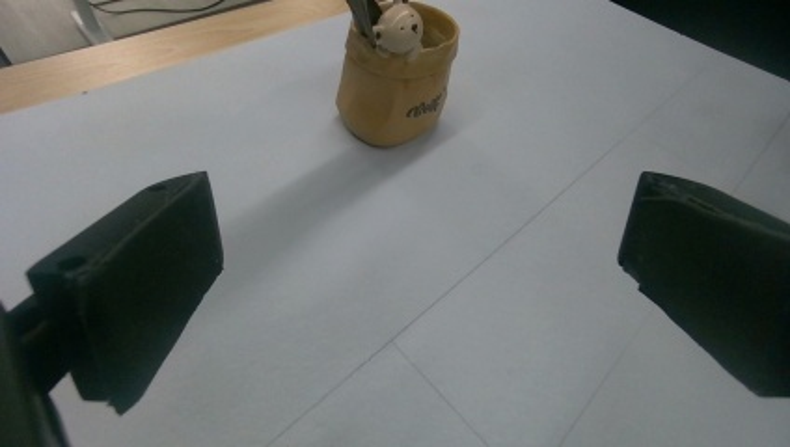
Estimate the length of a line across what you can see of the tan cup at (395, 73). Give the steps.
Actual size: about 7.2 cm
Edges: (345, 62), (445, 85)
Size in the image = sqrt((445 - 345)^2 + (85 - 62)^2) = 103 px
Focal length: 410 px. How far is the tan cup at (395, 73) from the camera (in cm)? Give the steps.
Distance from the camera = focal length * actual size / size in the image = 410 * 7.2 / 103 = 28.7 cm
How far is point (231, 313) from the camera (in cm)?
21.6
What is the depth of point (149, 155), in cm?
27.7
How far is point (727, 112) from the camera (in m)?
0.406
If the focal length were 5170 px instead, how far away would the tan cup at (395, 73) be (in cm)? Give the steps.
Distance from the camera = focal length * actual size / size in the image = 5170 * 7.2 / 103 = 361.4 cm
